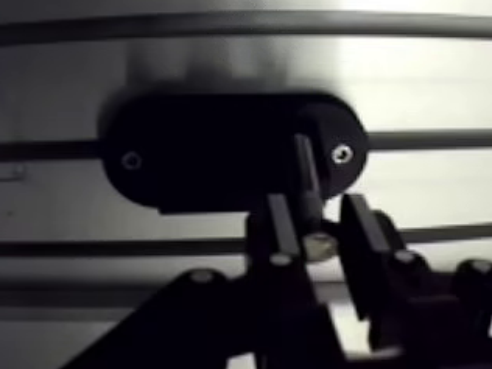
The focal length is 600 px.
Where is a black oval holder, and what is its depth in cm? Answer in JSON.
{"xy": [207, 150], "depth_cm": 22.4}
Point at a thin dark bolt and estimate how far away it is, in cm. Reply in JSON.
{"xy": [304, 170], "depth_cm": 18.9}
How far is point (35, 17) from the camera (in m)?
0.211
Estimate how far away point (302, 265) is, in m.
0.136
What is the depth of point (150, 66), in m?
0.222
